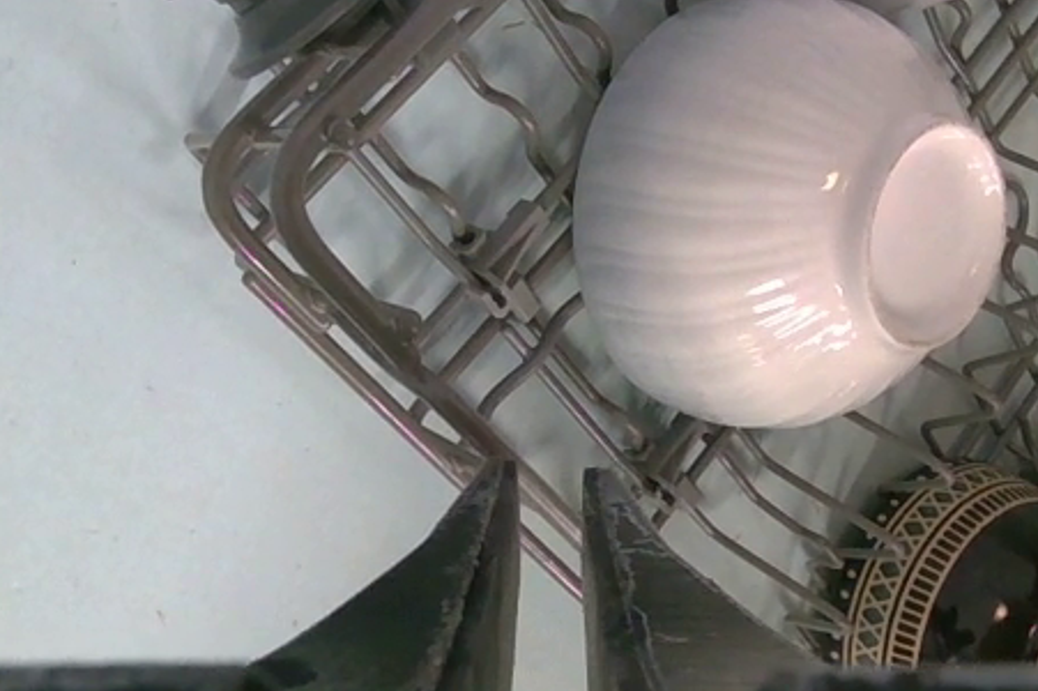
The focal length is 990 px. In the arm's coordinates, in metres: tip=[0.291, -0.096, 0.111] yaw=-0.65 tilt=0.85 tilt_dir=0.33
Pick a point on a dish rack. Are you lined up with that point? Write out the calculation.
Dish rack: pixel (390, 164)
Where the gripper would land if lowered vertically: (305, 369)
Gap right in the picture: about 0.021 m
Gap up in the picture: about 0.048 m
Picture right, in the arm's axes = (cos(yaw), sin(yaw)) = (cos(-0.65), sin(-0.65)) = (0.796, -0.605)
Picture up, in the arm's axes = (-sin(yaw), cos(yaw)) = (0.605, 0.796)
Move = gap right * picture right + gap up * picture up = 0.021 * (0.796, -0.605) + 0.048 * (0.605, 0.796) = (0.046, 0.026) m
Goal = tip + move = (0.291, -0.096) + (0.046, 0.026) = (0.337, -0.070) m
Length of the move = sqrt(0.046^2 + 0.026^2) = 0.053 m
Lined up (within 0.02 m)? 0.053 >= 0.02, so no
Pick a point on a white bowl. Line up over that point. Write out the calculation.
White bowl: pixel (790, 180)
Where the gripper would land if lowered vertically: (305, 369)
Gap right in the picture: about 0.090 m
Gap up in the picture: about 0.045 m
Picture right, in the arm's axes = (cos(yaw), sin(yaw)) = (cos(-0.65), sin(-0.65)) = (0.796, -0.605)
Picture up, in the arm's axes = (-sin(yaw), cos(yaw)) = (0.605, 0.796)
Move = gap right * picture right + gap up * picture up = 0.090 * (0.796, -0.605) + 0.045 * (0.605, 0.796) = (0.099, -0.019) m
Goal = tip + move = (0.291, -0.096) + (0.099, -0.019) = (0.390, -0.115) m
Length of the move = sqrt(0.099^2 + (-0.019)^2) = 0.101 m
Lined up before moving (within 0.02 m)? 0.101 >= 0.02, so no
